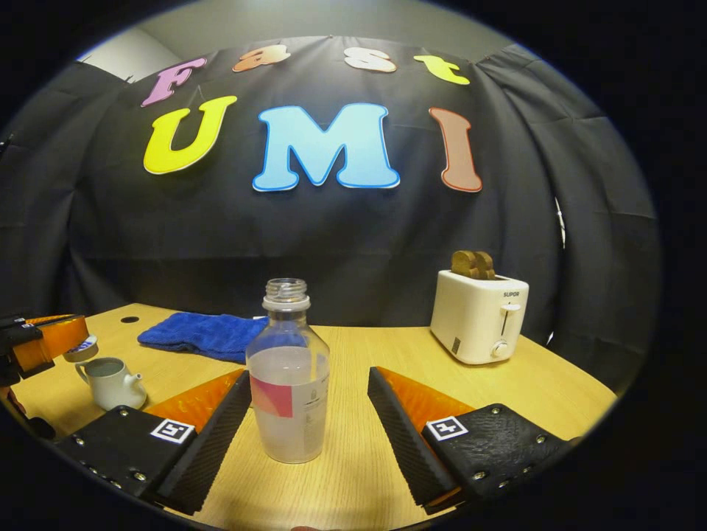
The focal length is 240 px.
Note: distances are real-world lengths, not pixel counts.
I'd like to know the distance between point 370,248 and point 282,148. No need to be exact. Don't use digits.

fourteen inches

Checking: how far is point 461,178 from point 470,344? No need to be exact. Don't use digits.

seventeen inches

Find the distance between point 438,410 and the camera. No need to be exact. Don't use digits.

three inches

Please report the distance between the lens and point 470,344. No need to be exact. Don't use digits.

thirteen inches

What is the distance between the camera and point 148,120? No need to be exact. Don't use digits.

eighteen inches

